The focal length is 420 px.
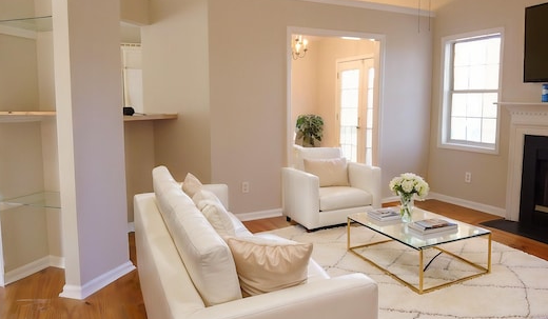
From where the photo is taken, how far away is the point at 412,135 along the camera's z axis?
230 inches

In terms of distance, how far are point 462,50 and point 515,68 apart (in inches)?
36.5

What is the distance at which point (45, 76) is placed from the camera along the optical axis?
3.14 meters

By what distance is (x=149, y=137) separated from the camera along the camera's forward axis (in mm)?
4810

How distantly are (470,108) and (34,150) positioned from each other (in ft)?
16.3

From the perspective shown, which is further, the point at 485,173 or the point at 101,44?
the point at 485,173

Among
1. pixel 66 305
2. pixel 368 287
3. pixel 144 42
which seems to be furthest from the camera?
pixel 144 42

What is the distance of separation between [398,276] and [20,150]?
9.84 feet

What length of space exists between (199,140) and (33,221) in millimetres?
1823

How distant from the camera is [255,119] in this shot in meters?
4.80

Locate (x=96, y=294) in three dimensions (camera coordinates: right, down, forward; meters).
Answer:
(-1.25, 0.95, 2.99)

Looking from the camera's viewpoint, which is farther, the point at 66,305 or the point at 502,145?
the point at 502,145

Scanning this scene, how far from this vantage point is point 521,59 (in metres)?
4.65

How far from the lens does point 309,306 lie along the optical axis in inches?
63.2

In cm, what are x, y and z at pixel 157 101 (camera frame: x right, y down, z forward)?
(-132, -66, 481)

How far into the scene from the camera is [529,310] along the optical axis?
2675 millimetres

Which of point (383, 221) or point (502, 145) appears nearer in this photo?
point (383, 221)

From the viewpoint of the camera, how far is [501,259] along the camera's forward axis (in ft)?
11.6

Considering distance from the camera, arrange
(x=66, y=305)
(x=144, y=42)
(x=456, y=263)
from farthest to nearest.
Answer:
(x=144, y=42)
(x=456, y=263)
(x=66, y=305)

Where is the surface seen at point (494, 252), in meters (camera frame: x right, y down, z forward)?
(1.98, 0.83, 3.71)

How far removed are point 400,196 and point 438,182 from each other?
2746mm

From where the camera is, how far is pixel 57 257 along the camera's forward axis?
337 cm

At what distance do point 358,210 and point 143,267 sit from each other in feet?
8.43
